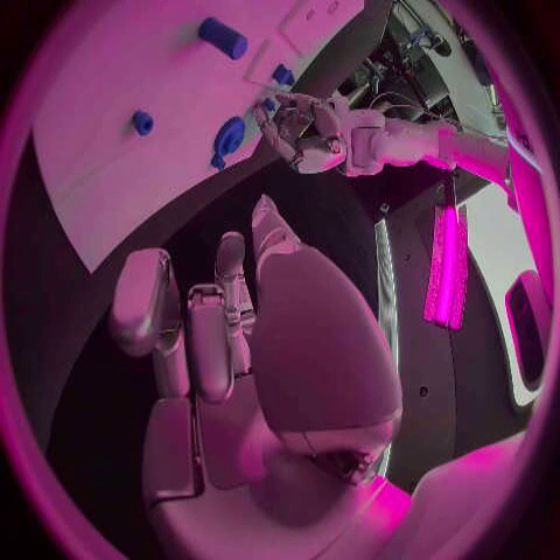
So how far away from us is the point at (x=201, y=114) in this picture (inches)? 5.2
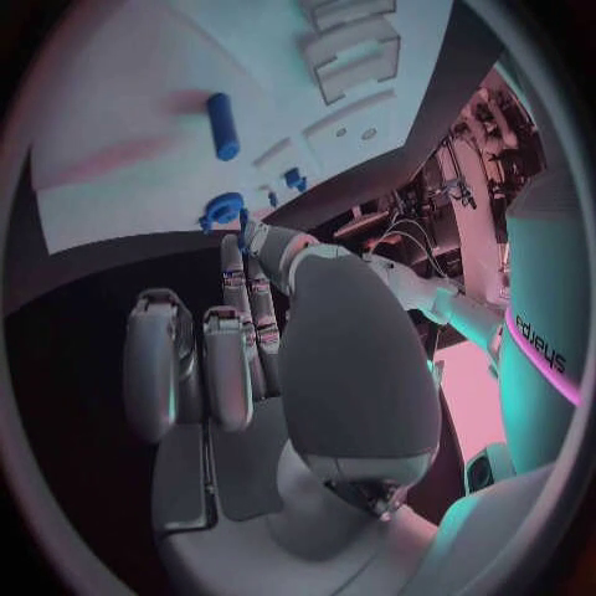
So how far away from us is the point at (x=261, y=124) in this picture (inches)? 4.9
